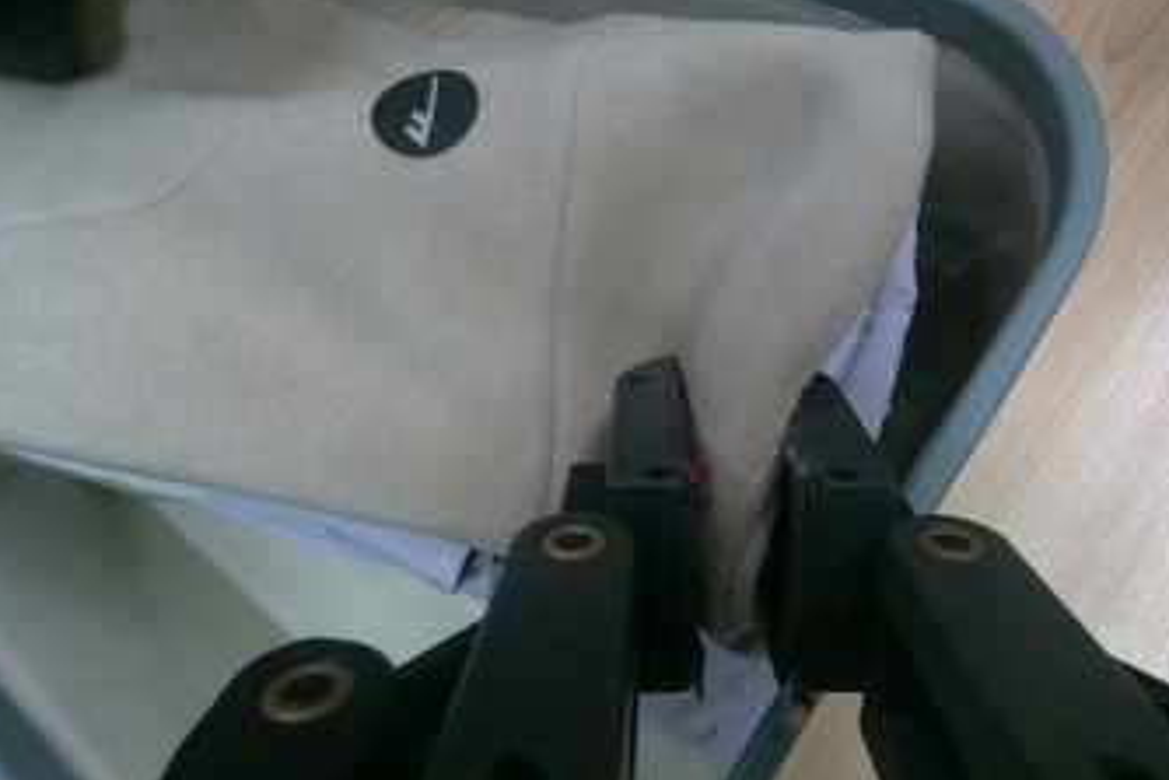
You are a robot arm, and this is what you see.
Please work out how wide the rubbery round badge is.
A) 10 mm
B) 4 mm
C) 21 mm

C) 21 mm

How far is the rubbery round badge from me, looking through this camera?
A) 148 mm
B) 37 mm
C) 19 mm
D) 74 mm

A) 148 mm

